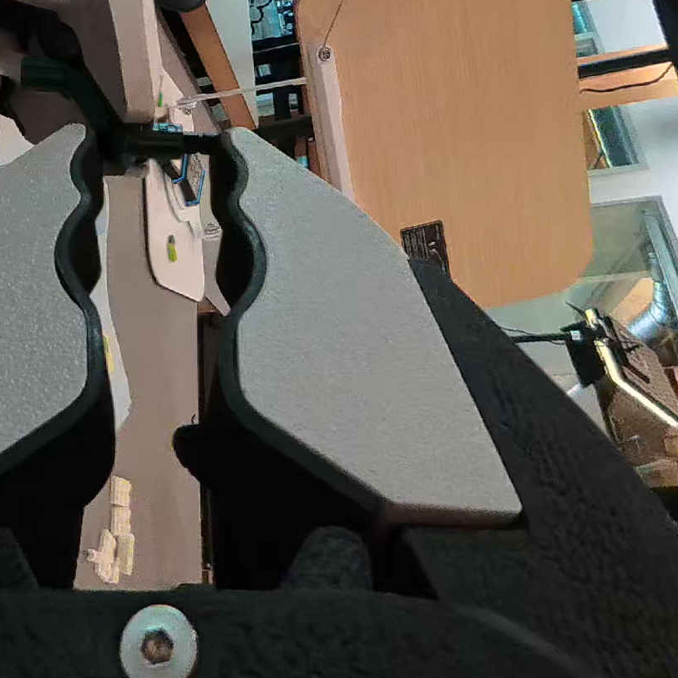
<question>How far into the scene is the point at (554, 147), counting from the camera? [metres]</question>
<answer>0.653 meters</answer>
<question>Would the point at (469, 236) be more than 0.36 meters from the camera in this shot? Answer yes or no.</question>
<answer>Yes</answer>
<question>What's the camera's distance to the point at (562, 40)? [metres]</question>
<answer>0.614 meters</answer>
